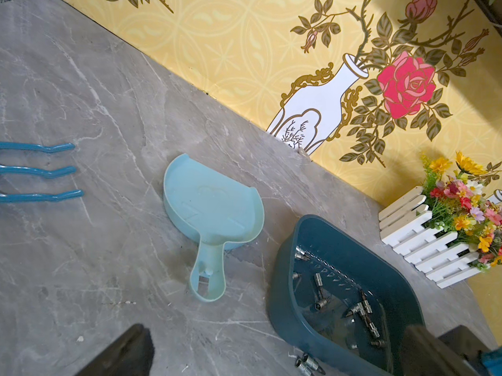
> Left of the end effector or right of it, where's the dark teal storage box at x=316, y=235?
right
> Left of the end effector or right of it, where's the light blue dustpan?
left
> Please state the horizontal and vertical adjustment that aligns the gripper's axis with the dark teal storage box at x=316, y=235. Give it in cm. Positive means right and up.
(6.8, -15.4)
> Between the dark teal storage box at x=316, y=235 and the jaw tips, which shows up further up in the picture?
the dark teal storage box at x=316, y=235
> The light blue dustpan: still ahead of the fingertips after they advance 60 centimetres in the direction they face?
no
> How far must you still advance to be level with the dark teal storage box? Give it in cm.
27.2
